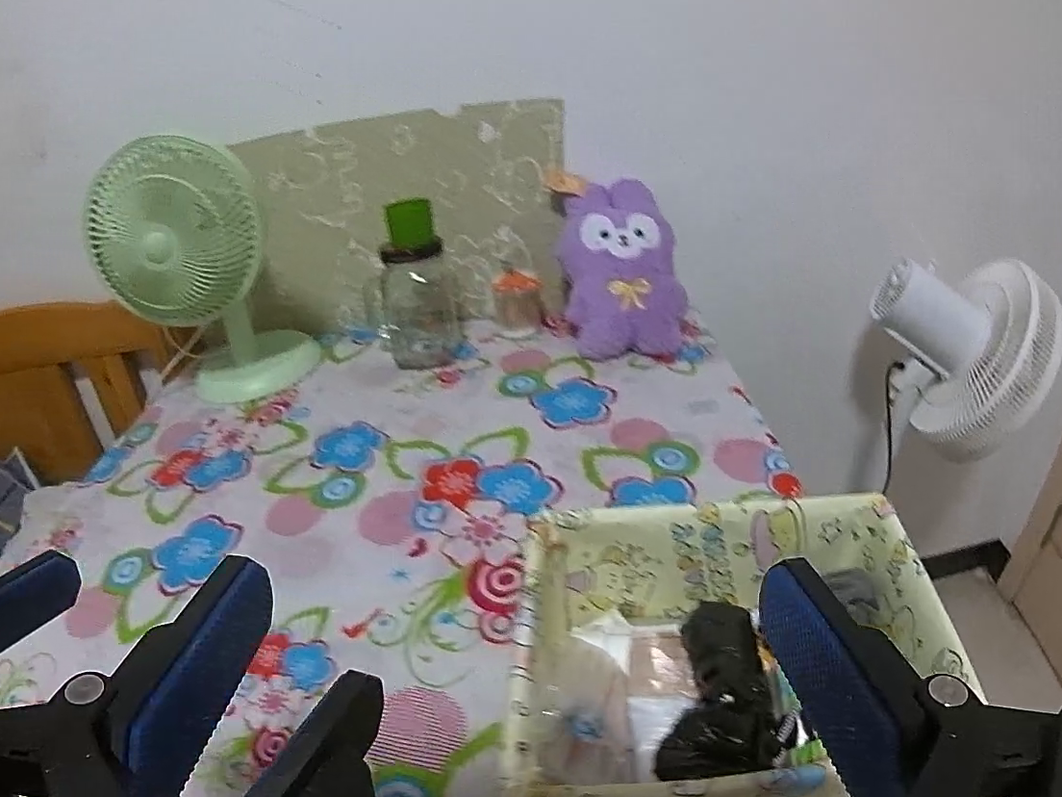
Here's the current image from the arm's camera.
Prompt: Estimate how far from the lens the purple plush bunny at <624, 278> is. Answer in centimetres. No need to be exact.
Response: roughly 63 centimetres

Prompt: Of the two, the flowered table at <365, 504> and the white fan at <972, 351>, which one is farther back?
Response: the white fan

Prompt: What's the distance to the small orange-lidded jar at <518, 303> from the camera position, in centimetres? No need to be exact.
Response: roughly 69 centimetres

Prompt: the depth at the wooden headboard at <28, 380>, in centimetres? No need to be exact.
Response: roughly 80 centimetres

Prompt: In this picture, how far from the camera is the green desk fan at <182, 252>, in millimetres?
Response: roughly 511 millimetres

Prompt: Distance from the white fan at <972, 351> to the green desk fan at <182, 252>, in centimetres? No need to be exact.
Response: roughly 91 centimetres

